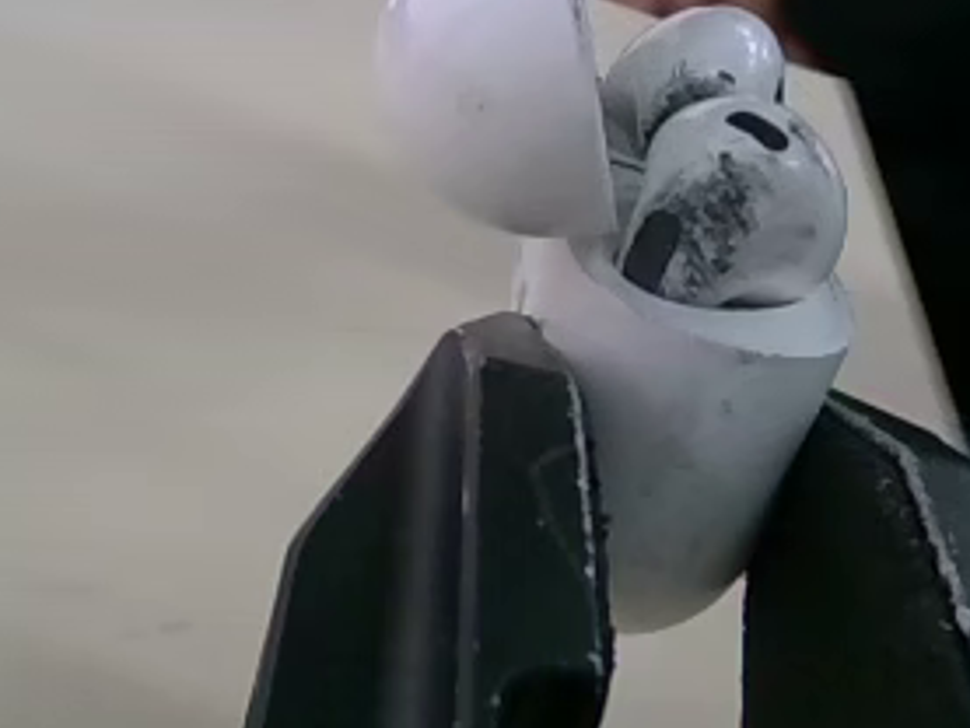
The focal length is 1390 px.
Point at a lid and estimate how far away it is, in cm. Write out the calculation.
Position in the image: (488, 75)
Opposite edges: (379, 69), (590, 36)
Span in the image = sqrt((590 - 379)^2 + (69 - 36)^2) = 214 px
True span ≈ 1.2 cm
Depth = focal length * true span / span in the image = 1390 * 1.2 / 214 = 7.8 cm
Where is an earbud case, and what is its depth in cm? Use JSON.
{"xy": [698, 400], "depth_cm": 7.8}
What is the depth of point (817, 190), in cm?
8.0
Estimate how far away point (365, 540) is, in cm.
7.1
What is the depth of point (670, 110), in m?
0.09
